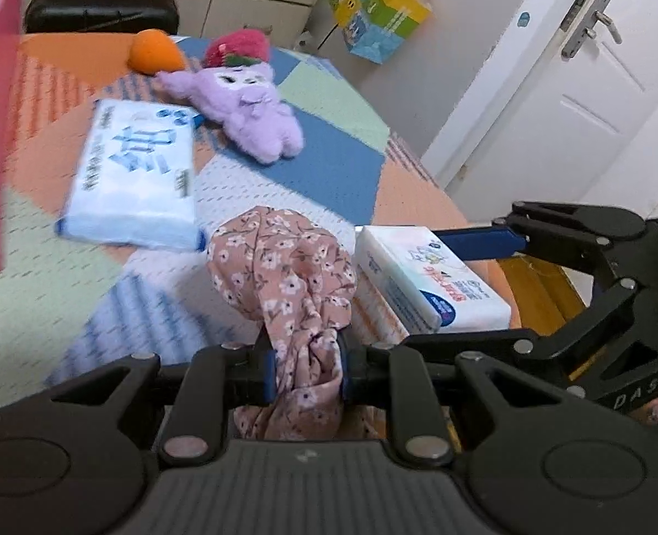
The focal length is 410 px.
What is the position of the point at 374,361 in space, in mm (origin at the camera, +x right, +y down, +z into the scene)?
(13, 26, 111)

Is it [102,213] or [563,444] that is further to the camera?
[102,213]

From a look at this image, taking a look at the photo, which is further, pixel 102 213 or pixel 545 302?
pixel 545 302

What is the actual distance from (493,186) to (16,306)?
3.764 feet

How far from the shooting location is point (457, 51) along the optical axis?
772mm

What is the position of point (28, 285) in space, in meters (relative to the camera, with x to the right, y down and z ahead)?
(-0.150, 0.013, 0.167)

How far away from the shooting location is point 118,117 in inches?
9.45

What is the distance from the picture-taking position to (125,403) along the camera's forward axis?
0.071 meters

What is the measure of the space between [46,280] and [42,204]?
0.054 meters

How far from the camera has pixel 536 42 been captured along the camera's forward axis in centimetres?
71.1

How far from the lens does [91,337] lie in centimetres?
17.0

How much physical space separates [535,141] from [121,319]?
1103mm

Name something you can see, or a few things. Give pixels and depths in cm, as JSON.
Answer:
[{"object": "red fuzzy ball", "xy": [238, 46], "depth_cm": 32.4}, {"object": "purple plush", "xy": [246, 112], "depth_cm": 28.3}, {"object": "orange ball", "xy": [153, 50], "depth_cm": 29.2}, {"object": "patchwork table cover", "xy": [23, 311], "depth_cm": 15.8}]

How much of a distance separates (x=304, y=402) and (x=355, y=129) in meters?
0.336

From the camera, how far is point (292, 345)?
4.87 inches

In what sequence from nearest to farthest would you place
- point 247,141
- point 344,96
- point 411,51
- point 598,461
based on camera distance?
point 598,461
point 247,141
point 344,96
point 411,51

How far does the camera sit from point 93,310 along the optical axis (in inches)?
7.03

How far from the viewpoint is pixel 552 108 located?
0.887 m
